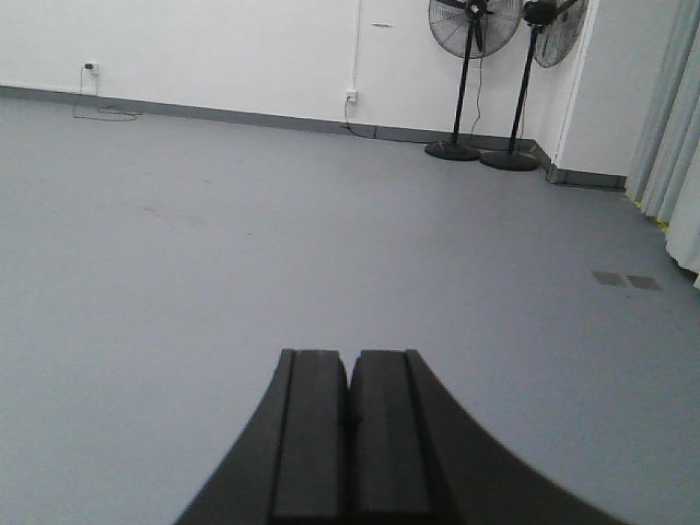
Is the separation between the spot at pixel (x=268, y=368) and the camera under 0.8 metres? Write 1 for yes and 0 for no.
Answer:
0
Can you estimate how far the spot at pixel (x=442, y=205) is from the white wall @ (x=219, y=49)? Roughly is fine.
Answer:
2.2 metres
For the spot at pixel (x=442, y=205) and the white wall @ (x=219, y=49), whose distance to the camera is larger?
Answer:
the white wall @ (x=219, y=49)
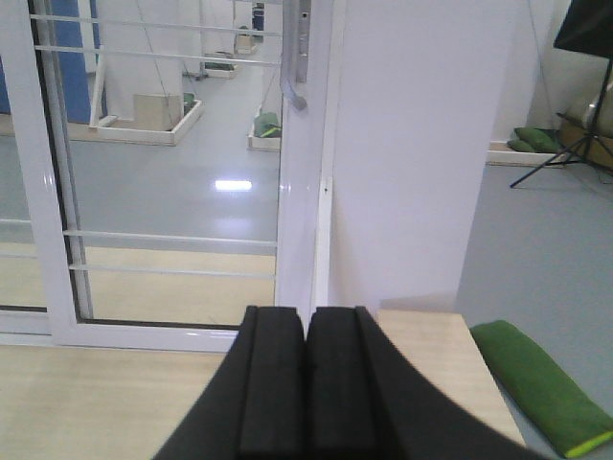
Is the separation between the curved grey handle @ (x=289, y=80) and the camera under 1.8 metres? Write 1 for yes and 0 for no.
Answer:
1
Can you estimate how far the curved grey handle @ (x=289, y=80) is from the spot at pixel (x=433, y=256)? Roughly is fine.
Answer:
0.6 metres
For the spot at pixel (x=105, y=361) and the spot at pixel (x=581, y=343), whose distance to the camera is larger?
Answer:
the spot at pixel (x=581, y=343)
